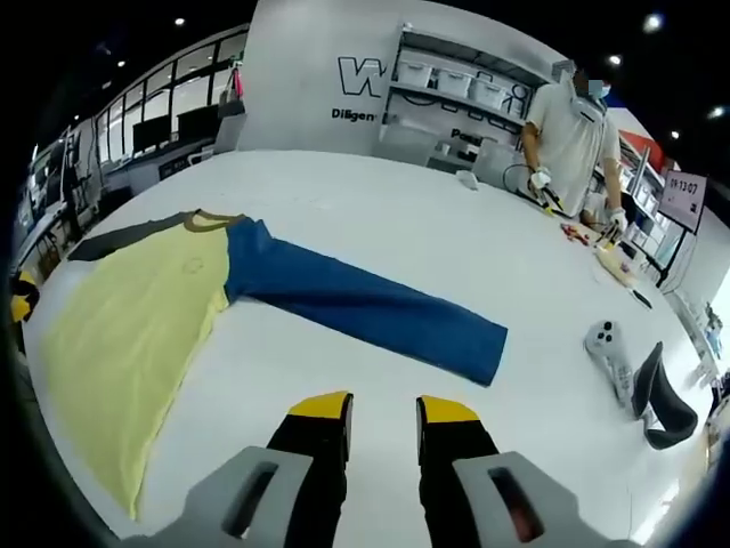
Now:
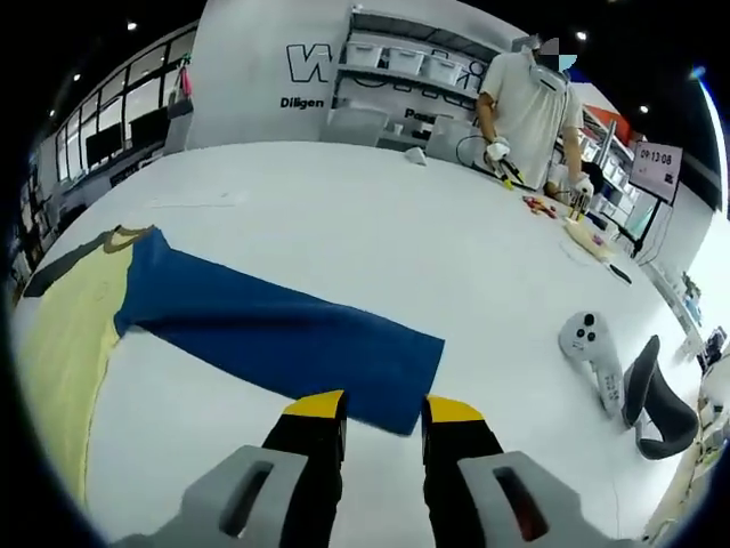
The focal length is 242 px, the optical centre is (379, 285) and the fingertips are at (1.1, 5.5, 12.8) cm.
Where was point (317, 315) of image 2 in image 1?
[419, 302]
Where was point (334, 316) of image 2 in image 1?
[430, 305]
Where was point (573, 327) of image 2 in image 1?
[595, 331]
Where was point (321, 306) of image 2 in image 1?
[419, 296]
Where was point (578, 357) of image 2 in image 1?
[598, 354]
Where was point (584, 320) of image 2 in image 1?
[604, 326]
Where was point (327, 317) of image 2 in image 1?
[425, 305]
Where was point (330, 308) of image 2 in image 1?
[427, 299]
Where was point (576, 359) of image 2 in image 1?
[596, 354]
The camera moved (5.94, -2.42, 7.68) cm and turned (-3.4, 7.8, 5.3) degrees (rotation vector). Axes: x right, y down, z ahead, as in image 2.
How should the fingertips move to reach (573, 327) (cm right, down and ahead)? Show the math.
Same point in image 1: (595, 331)
Lens distortion: too large to triangulate
Depth ≈ 20.7 cm
Right of the camera ≈ 22.2 cm
Down from the camera ≈ 4.7 cm
Offset = (right, down, depth) - fingertips = (22.2, 4.7, 20.7) - (1.1, 5.5, 12.8) = (21.1, -0.8, 7.9) cm
Is that point where the fingertips would close? no
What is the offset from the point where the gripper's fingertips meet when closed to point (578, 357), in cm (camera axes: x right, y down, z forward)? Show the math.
Same point in image 1: (598, 354)
Lens distortion: too large to triangulate
Depth ≈ 18.9 cm
Right of the camera ≈ 22.0 cm
Down from the camera ≈ 7.9 cm
Offset = (right, down, depth) - fingertips = (22.0, 7.9, 18.9) - (1.1, 5.5, 12.8) = (20.9, 2.4, 6.1) cm
Is that point where the fingertips would close? no
